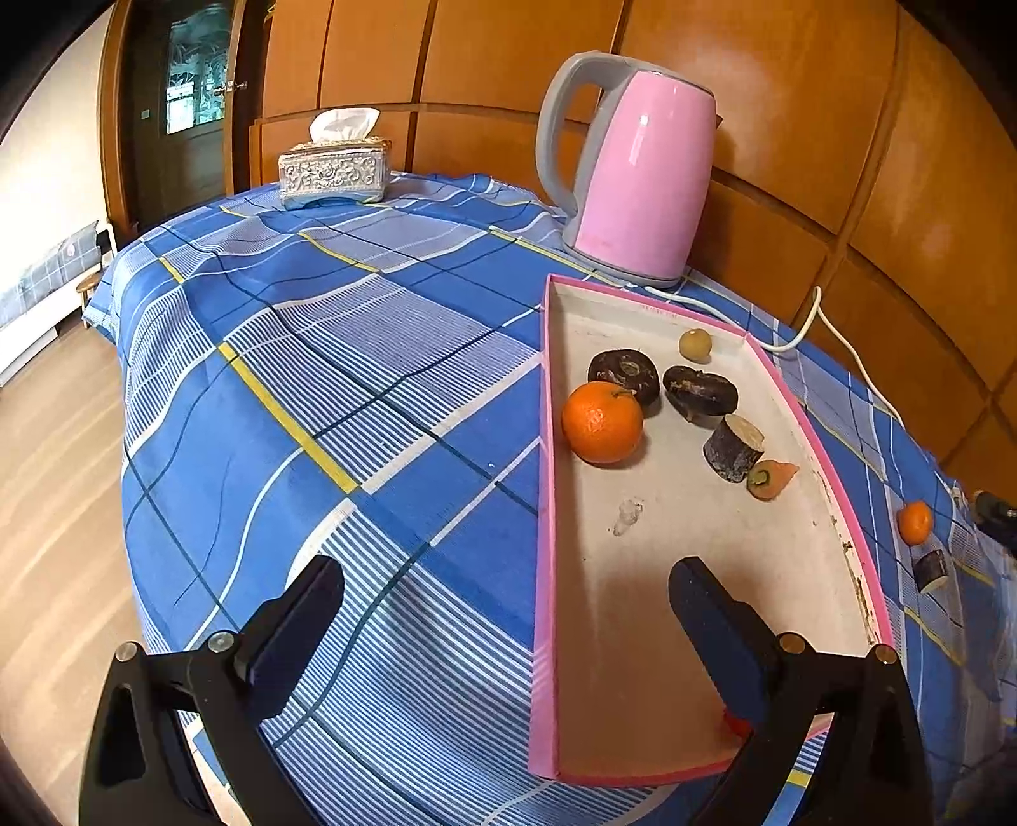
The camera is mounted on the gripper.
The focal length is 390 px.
### I need the width of the small orange seen at (602, 414).
A) 6.7 cm B) 3.8 cm
B

### So how far away from us is the pink-rimmed tray in this picture?
A) 16.4 cm B) 11.5 cm C) 23.3 cm D) 8.1 cm
B

### Which of the silver tissue box and the pink kettle is at the front, depth-wise?
A) the silver tissue box B) the pink kettle
B

